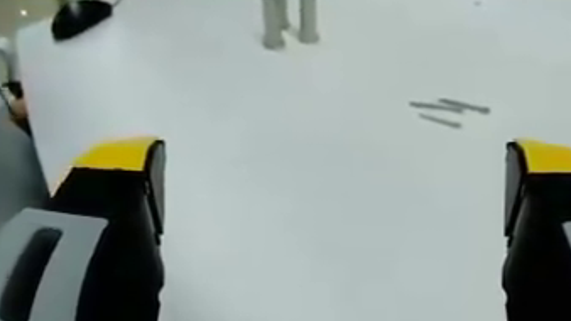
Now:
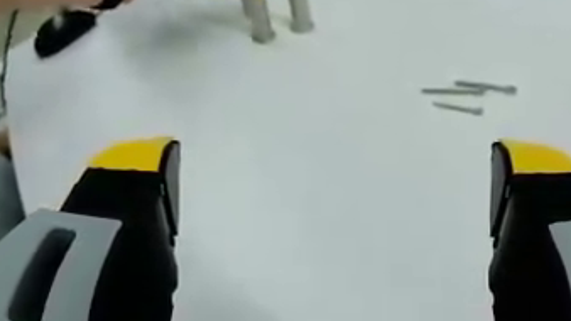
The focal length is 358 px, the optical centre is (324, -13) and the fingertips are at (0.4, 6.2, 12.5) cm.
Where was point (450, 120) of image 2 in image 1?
[433, 130]
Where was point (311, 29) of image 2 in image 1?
[317, 41]
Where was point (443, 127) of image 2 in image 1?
[427, 136]
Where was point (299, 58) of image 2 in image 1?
[304, 66]
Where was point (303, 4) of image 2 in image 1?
[311, 18]
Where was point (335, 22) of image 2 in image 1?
[339, 36]
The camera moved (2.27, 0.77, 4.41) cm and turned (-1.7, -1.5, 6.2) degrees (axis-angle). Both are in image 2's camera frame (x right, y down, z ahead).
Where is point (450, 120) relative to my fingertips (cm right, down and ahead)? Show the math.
In image 1: (433, 130)
Lens distortion: too large to triangulate
Estimated depth ≈ 24.0 cm
Right of the camera ≈ 9.3 cm
Down from the camera ≈ 9.8 cm
From the fingertips = (right, down, depth) − fingertips = (9.3, 9.8, 24.0) − (0.4, 6.2, 12.5) = (8.9, 3.6, 11.5) cm
Between the fingers? no
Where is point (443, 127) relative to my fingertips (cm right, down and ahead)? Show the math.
In image 1: (427, 136)
Lens distortion: too large to triangulate
Estimated depth ≈ 23.5 cm
Right of the camera ≈ 8.6 cm
Down from the camera ≈ 10.2 cm
From the fingertips = (right, down, depth) − fingertips = (8.6, 10.2, 23.5) − (0.4, 6.2, 12.5) = (8.2, 4.0, 11.0) cm
Between the fingers? no
